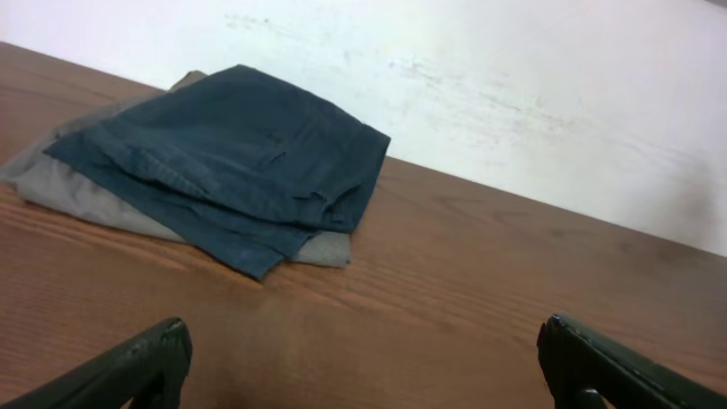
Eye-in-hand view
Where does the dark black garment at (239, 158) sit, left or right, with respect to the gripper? Going by the photo, left.
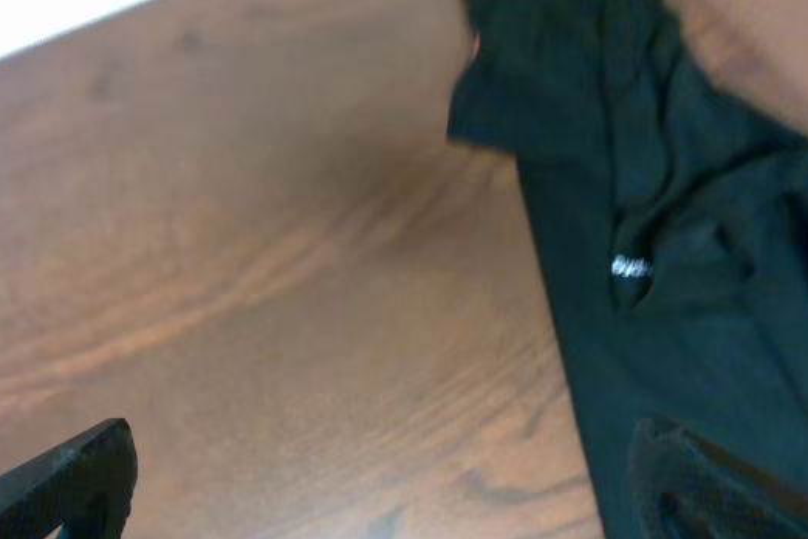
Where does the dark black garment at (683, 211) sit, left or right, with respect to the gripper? Going by the photo, right.
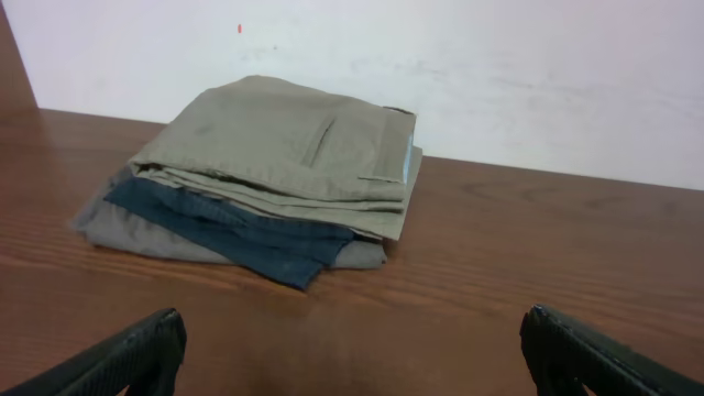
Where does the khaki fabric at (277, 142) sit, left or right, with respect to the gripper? Going by the photo, left.
